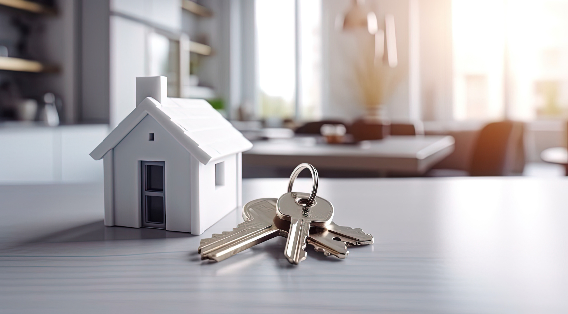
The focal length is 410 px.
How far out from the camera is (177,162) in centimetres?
46

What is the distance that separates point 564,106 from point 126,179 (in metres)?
6.30

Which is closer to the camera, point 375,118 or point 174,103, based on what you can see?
point 174,103

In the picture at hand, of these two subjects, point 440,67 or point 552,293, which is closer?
point 552,293

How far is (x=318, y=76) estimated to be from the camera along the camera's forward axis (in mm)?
6348

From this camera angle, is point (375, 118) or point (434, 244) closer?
point (434, 244)

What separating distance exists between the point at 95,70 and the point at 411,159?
305 centimetres

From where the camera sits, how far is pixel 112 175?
1.58 feet

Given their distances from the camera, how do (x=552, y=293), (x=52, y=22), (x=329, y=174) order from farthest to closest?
(x=52, y=22)
(x=329, y=174)
(x=552, y=293)

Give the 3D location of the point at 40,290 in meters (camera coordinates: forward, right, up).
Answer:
(0.32, -0.19, -0.10)

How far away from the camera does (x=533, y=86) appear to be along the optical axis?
18.1ft

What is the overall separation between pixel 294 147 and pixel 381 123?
719 millimetres

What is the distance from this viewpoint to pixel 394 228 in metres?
0.52

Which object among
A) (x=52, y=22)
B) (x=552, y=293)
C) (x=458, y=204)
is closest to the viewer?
(x=552, y=293)

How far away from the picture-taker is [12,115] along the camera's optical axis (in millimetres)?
3363

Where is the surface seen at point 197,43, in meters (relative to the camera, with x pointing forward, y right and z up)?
(5.89, -1.23, 1.62)

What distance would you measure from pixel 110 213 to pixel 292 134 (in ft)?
9.78

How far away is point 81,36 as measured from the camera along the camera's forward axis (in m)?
3.62

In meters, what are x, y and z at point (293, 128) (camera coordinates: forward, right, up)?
(4.95, 0.12, 0.34)

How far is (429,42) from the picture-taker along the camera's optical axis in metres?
5.81

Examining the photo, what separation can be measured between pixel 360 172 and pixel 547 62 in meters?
4.62

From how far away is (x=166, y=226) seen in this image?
48cm

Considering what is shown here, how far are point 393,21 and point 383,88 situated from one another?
92 cm
